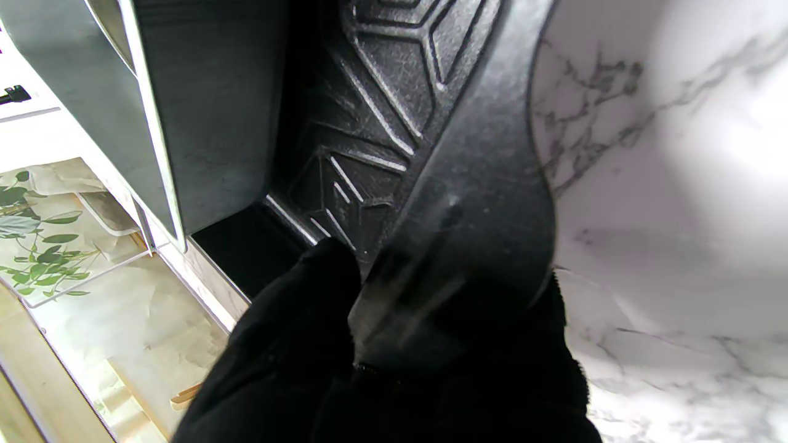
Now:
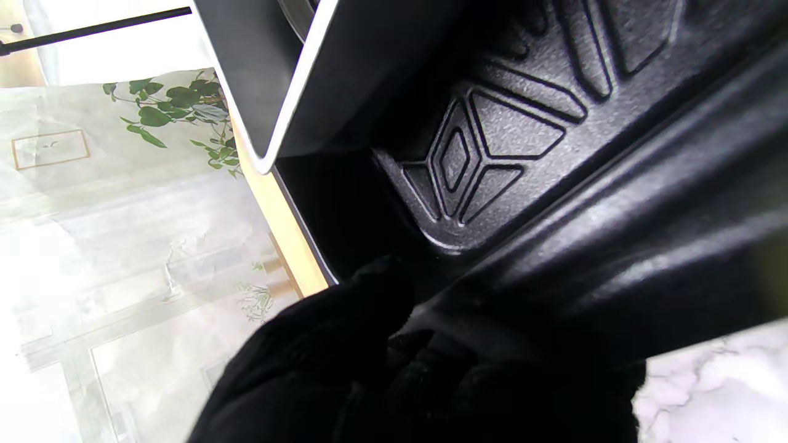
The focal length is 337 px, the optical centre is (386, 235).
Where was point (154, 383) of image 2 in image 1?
out of view
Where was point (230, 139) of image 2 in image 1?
[44, 252]
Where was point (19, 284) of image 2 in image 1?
out of view
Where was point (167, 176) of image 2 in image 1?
out of view
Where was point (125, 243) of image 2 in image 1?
out of view
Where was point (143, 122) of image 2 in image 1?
out of view
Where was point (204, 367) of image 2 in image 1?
out of view
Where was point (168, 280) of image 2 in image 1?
out of view
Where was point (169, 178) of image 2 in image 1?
out of view
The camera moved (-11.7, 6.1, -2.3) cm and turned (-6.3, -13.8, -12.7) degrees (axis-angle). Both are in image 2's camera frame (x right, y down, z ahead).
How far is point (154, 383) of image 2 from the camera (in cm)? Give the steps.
In image 1: out of view, so can't triangulate
Depth ≈ 58.7 cm
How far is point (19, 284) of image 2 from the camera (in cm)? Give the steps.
In image 1: out of view, so can't triangulate
Depth ≈ 59.3 cm
